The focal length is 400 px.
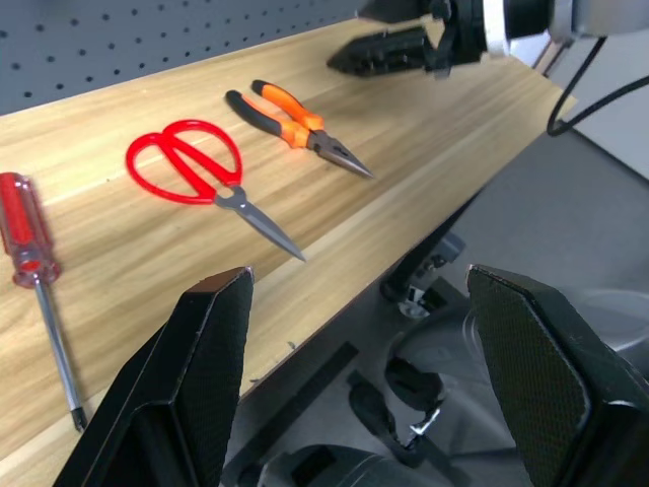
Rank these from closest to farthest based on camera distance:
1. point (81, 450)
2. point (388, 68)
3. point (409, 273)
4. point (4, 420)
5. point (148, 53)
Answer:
point (81, 450) → point (4, 420) → point (388, 68) → point (148, 53) → point (409, 273)

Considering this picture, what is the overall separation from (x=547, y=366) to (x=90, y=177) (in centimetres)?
33.6

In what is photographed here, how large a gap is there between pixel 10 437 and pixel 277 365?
0.147m

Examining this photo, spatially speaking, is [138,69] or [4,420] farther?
[138,69]

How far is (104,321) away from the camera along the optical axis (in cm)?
25.5

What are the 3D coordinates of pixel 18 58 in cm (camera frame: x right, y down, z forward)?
(-24.1, -14.7, 30.9)

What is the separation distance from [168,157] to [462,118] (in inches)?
13.25

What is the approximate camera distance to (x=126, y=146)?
13.11 inches

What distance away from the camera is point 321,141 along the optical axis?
1.210 ft

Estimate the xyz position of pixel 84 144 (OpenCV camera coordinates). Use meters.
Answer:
(-0.198, -0.083, 0.325)

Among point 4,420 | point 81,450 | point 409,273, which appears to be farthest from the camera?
point 409,273

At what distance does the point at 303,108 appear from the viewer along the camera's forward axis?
0.390m

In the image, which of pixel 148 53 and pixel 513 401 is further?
pixel 148 53

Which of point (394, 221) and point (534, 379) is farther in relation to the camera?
point (394, 221)

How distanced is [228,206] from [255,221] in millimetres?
25

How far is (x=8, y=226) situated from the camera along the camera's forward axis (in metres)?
0.257

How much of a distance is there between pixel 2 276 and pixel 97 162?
0.111 m

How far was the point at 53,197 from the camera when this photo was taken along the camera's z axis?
0.293 metres

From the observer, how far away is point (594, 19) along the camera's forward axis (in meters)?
0.240

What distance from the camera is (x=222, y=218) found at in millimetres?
318

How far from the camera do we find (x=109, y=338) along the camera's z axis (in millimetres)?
250

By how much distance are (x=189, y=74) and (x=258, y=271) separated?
0.773ft

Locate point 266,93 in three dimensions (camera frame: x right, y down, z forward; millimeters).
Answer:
(-59, -152, 396)
